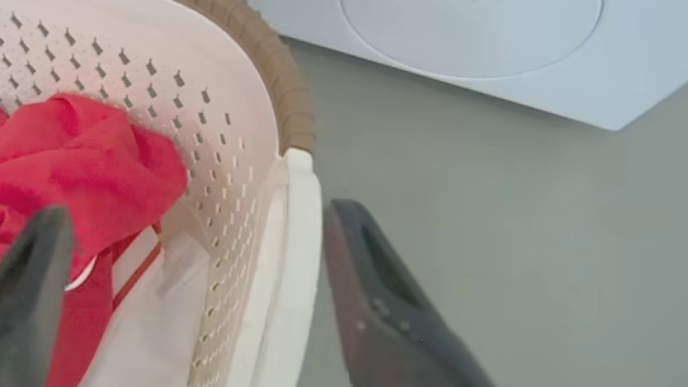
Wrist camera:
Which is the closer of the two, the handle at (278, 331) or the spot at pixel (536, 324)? handle at (278, 331)
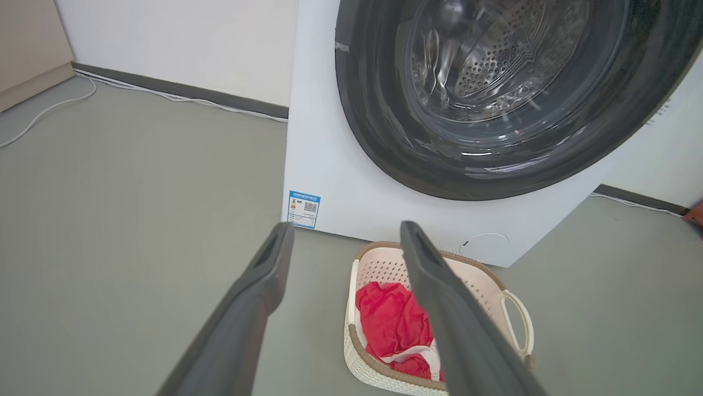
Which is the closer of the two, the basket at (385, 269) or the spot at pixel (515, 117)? spot at pixel (515, 117)
